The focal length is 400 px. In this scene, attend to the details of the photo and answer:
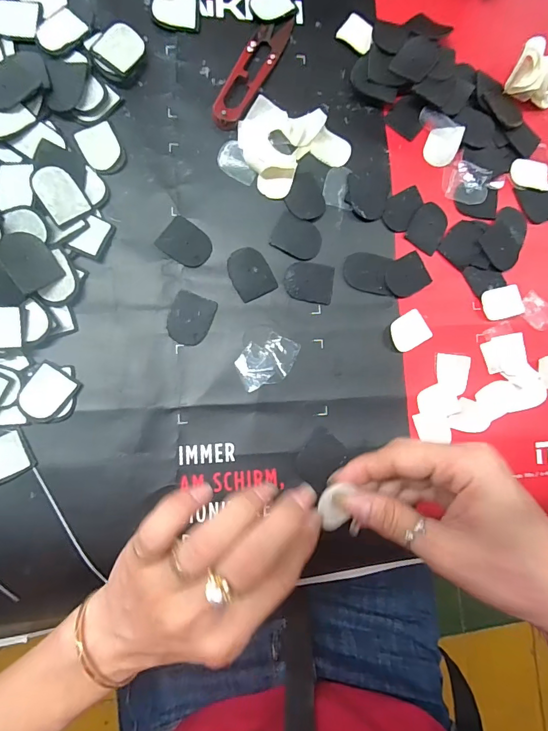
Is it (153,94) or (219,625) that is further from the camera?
(153,94)

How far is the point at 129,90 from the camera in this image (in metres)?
0.273

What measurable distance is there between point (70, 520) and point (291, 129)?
0.294 m

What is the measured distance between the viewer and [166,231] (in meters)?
0.272

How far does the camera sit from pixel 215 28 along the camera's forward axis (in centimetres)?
28.9

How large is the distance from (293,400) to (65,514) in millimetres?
161

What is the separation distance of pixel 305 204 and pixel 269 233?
34 mm

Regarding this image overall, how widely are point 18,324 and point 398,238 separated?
0.859 feet

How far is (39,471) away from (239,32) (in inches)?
13.16

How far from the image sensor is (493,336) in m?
0.296

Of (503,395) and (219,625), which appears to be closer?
(219,625)

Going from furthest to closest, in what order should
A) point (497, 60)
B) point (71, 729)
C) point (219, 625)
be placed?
point (71, 729), point (497, 60), point (219, 625)

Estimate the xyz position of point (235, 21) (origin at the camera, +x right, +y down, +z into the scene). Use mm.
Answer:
(-28, -251, 290)

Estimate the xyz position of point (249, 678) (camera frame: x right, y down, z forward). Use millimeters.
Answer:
(-20, 257, 326)

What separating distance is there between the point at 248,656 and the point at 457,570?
9.30 inches

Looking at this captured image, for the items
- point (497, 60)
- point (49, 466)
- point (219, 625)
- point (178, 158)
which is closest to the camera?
point (219, 625)

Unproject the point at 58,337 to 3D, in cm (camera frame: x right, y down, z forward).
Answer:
(-13.8, -1.8, 25.5)

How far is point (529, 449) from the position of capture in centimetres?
29.3

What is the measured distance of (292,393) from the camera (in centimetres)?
27.4

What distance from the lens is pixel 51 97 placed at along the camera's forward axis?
0.847 ft

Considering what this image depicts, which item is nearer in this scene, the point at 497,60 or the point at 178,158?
the point at 178,158

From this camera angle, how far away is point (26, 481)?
243 millimetres

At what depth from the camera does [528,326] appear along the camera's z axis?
0.983 feet
